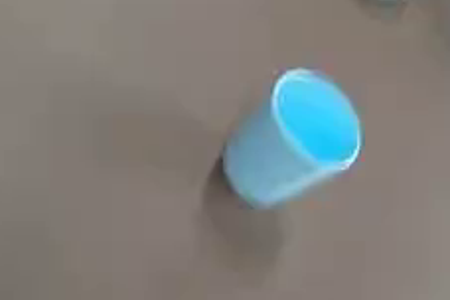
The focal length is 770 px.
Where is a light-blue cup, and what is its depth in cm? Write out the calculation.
Pixel: (277, 160)
Opposite edges: (250, 202), (340, 90)
Size in the image = √((340 - 250)² + (202 - 90)²) = 144 px
True size ≈ 10.6 cm
Distance = focal length · true size / size in the image = 770 · 10.6 / 144 = 56.7 cm
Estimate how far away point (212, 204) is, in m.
0.557
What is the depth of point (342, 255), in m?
0.615
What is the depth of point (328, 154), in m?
0.561
